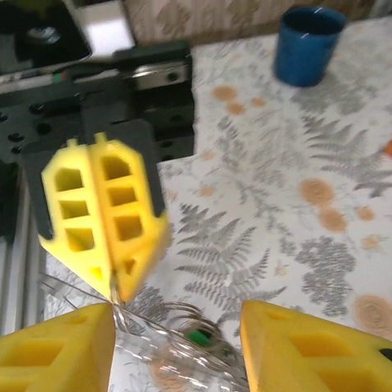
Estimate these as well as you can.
> To grab the green-headed key seen at 196,334, do I steer left or right?
right
> What's the forward offset of the green-headed key seen at 196,334 from the fingertips along the tool axis?
14.0 centimeters
> Relative to the claw's center line in the wrist camera, how far up or down is the green-headed key seen at 196,334?
down by 16.7 centimeters
